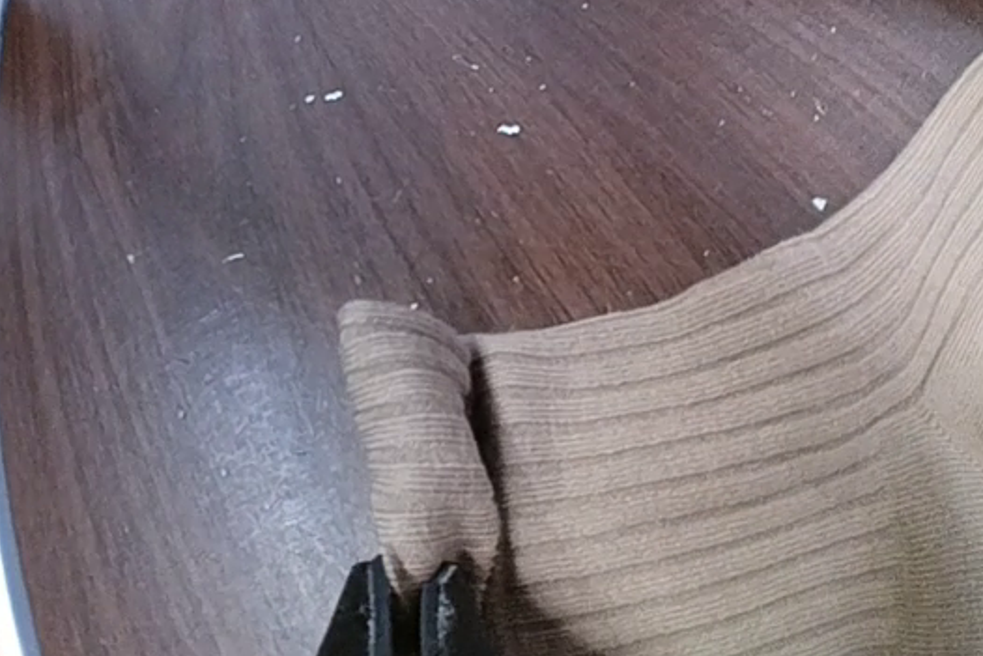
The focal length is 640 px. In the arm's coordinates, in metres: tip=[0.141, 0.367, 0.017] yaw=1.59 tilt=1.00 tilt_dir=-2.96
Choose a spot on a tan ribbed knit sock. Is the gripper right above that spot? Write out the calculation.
Tan ribbed knit sock: at (714, 492)
Going straight down, the gripper lands at: (408, 589)
Error right in the image ≈ 0.051 m
Error up in the image ≈ 0.011 m
Image right, in the arm's axes = (cos(yaw), sin(yaw)) = (cos(1.59), sin(1.59)) = (-0.019, 1.000)
Image up, in the arm's axes = (-sin(yaw), cos(yaw)) = (-1.000, -0.019)
Move = error right × image right + error up × image up = 0.051 × (-0.019, 1.000) + 0.011 × (-1.000, -0.019) = (-0.012, 0.051) m
New position = tip + move = (0.141, 0.367) + (-0.012, 0.051) = (0.129, 0.418) m
Length of the move = √((-0.012)² + 0.051²) = 0.052 m
Lined up (within 0.02 m)? 0.052 ≥ 0.02, so no
